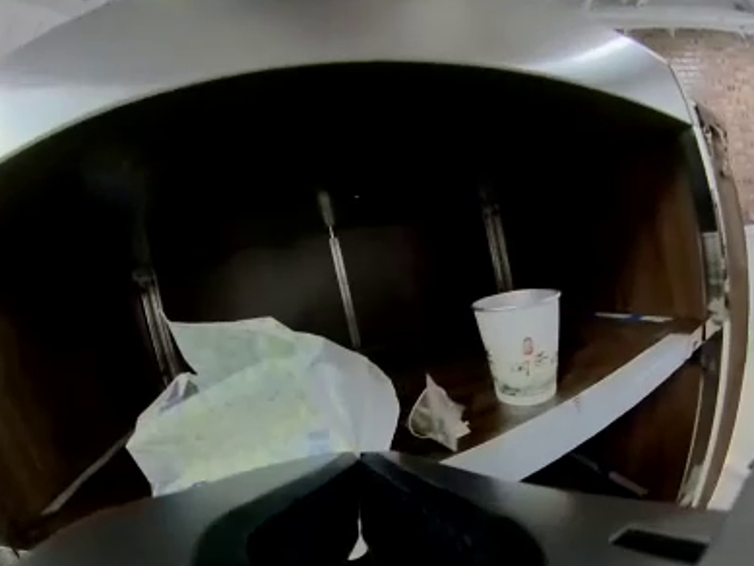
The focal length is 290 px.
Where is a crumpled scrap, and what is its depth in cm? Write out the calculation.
Location: (439, 417)
Edges: (416, 402), (467, 426)
Apparent span = √((467 − 416)² + (426 − 402)²) = 56 px
Physical span ≈ 4.1 cm
Distance from the camera = focal length × physical span / apparent span = 290 × 4.1 / 56 = 21.2 cm
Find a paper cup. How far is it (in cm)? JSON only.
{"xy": [518, 342], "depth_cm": 19.8}
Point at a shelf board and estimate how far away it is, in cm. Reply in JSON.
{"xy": [599, 400], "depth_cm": 18.1}
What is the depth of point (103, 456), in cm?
25.4
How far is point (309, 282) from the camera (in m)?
0.48
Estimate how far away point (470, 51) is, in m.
0.11
